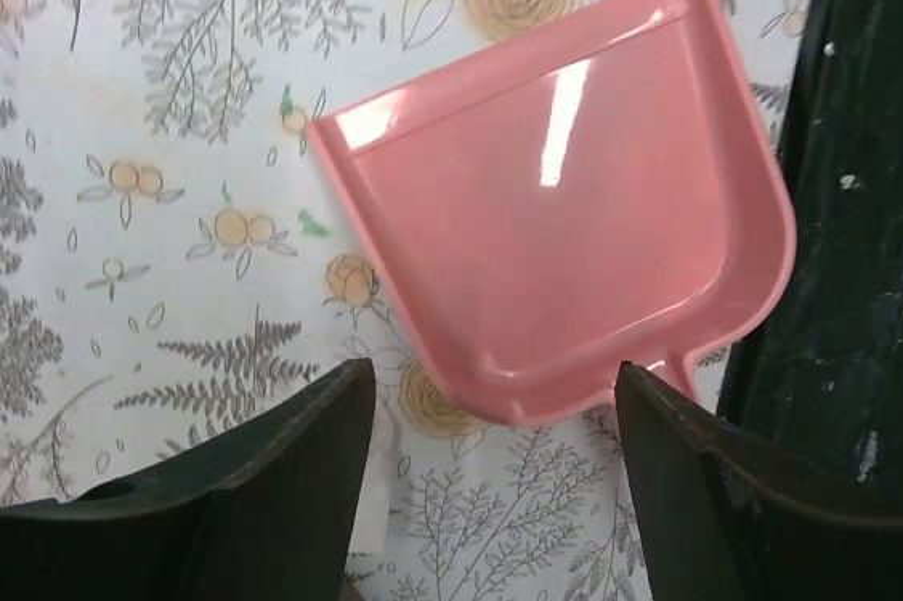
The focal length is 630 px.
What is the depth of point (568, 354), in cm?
24.4
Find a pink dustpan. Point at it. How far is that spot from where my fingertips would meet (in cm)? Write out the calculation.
Where the fingertips would meet: at (494, 376), depth: about 14.9 cm
Pink dustpan: at (565, 197), depth: about 23.1 cm
Ahead = object depth - fingertip depth = 23.1 - 14.9 = 8.2 cm
Right of the fingertips: about 2.5 cm
Down from the fingertips: about -5.6 cm
Distance = sqrt(ahead^2 + right^2 + down^2) = sqrt(8.2^2 + 2.5^2 + (-5.6)^2) = 10.2 cm
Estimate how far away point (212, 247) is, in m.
0.21
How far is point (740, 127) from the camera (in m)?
0.22
